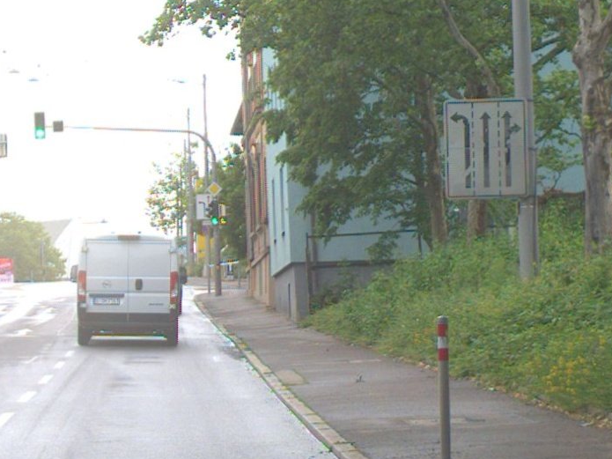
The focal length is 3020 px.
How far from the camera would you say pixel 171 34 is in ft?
208

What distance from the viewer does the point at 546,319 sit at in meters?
35.3

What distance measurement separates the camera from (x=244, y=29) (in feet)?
207

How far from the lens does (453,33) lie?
53744mm

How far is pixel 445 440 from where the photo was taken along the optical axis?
24927 mm

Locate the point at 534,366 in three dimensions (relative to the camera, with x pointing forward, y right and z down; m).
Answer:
(31.72, 2.39, 1.42)

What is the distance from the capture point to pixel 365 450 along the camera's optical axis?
24.3 m

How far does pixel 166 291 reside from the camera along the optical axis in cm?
5960

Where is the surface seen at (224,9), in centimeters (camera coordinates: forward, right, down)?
(6274, -171, -454)

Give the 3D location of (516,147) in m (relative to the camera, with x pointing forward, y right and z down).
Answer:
(46.22, 3.20, -1.23)

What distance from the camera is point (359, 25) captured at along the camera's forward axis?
62.9 m

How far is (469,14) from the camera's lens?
168 feet
